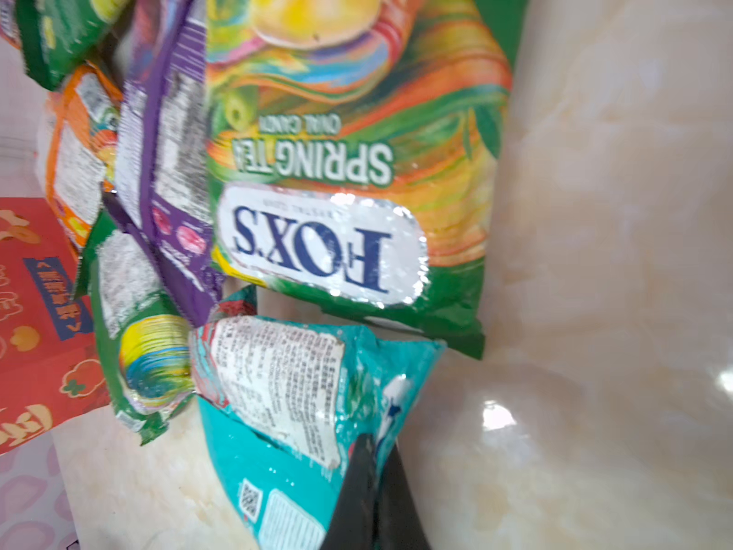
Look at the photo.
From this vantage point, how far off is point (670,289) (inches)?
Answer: Seen from the camera, point (670,289) lies at a depth of 3.2 inches.
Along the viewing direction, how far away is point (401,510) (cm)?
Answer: Point (401,510) is at a depth of 6.4 centimeters.
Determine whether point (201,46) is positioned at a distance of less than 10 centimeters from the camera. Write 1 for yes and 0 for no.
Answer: 0
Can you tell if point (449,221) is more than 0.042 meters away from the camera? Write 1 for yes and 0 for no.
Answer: 1
